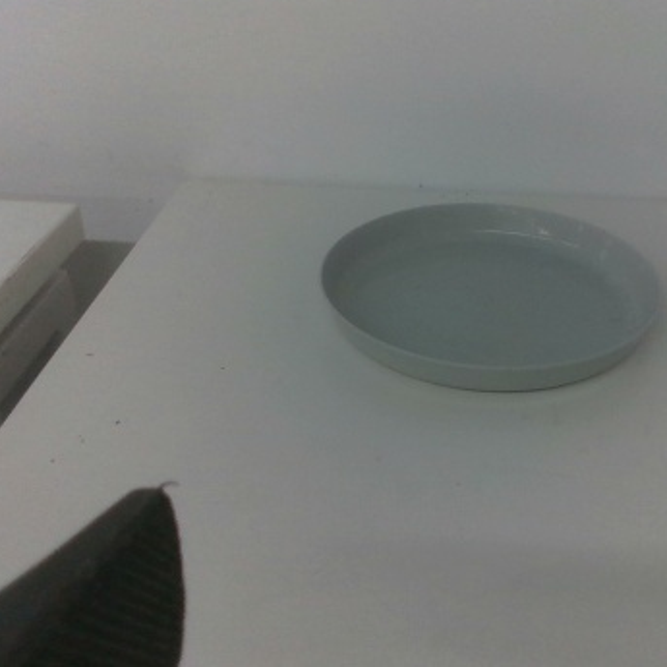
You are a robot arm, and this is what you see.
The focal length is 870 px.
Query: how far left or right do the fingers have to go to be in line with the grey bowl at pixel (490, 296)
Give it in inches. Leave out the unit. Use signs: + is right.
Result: 1.4
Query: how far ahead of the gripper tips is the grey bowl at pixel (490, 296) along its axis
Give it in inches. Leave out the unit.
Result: 14.0
